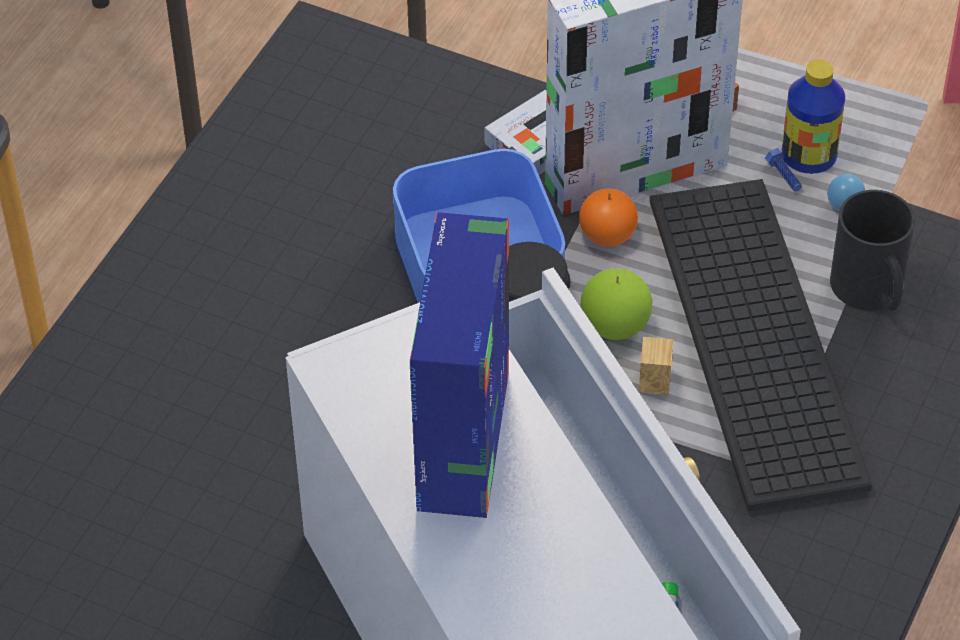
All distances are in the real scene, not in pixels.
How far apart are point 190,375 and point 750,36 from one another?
1.635 metres

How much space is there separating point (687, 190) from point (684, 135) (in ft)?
0.215

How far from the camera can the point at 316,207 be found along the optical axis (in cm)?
296.0

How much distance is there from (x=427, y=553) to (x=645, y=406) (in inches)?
10.24

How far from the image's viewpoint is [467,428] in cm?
223.7

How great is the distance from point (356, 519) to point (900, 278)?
2.283ft

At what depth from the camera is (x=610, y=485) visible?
2.525 meters

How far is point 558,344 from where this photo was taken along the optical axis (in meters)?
2.538

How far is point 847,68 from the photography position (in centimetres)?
412.9

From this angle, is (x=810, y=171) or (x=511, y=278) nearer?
(x=511, y=278)

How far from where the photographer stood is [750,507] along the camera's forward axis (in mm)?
2679

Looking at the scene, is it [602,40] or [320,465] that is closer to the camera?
[320,465]

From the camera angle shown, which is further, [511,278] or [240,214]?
[240,214]

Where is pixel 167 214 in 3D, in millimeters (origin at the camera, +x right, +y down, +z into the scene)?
(-350, -118, 2955)

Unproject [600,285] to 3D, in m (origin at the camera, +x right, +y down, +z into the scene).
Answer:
(0.127, -0.036, 2.792)

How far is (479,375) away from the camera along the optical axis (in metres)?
2.179

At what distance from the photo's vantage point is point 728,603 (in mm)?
2353
